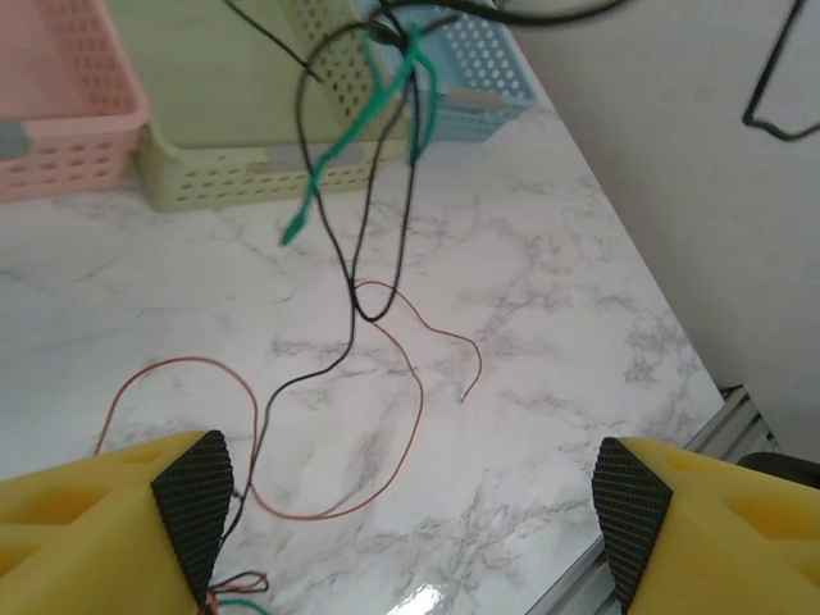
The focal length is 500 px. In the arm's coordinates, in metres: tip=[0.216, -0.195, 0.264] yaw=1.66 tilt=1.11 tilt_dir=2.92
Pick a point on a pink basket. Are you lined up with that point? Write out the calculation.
Pink basket: pixel (72, 99)
Spot straight below the gripper: (180, 540)
Gap right in the picture ≈ -0.139 m
Gap up in the picture ≈ 0.276 m
Picture right, in the arm's axes = (cos(yaw), sin(yaw)) = (cos(1.66), sin(1.66)) = (-0.089, 0.996)
Picture up, in the arm's axes = (-sin(yaw), cos(yaw)) = (-0.996, -0.089)
Move = gap right · picture right + gap up · picture up = -0.139 · (-0.089, 0.996) + 0.276 · (-0.996, -0.089) = (-0.263, -0.163) m
Target = tip + move = (0.216, -0.195) + (-0.263, -0.163) = (-0.047, -0.358) m
Length of the move = √((-0.263)² + (-0.163)²) = 0.309 m
Lined up (within 0.02 m)? 0.309 ≥ 0.02, so no
